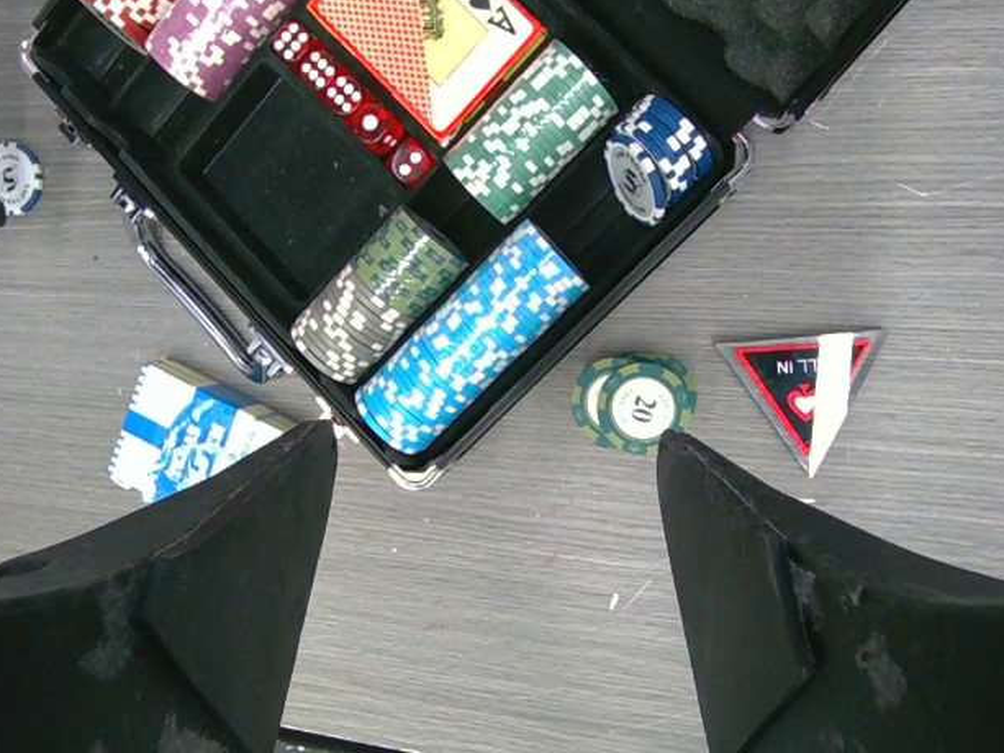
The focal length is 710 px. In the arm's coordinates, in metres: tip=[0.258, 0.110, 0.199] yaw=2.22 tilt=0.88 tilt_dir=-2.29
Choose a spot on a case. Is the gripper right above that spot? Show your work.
Case: at (248, 172)
Spot straight below the gripper: (587, 390)
Error right in the image ≈ -0.171 m
Error up in the image ≈ 0.104 m
Image right, in the arm's axes = (cos(yaw), sin(yaw)) = (cos(2.22), sin(2.22)) = (-0.605, 0.797)
Image up, in the arm's axes = (-sin(yaw), cos(yaw)) = (-0.797, -0.605)
Move = error right × image right + error up × image up = -0.171 × (-0.605, 0.797) + 0.104 × (-0.797, -0.605) = (0.021, -0.199) m
Target = tip + move = (0.258, 0.110) + (0.021, -0.199) = (0.279, -0.089) m
Distance to move = √(0.021² + (-0.199)²) = 0.200 m
Lined up (within 0.02 m)? 0.200 ≥ 0.02, so no
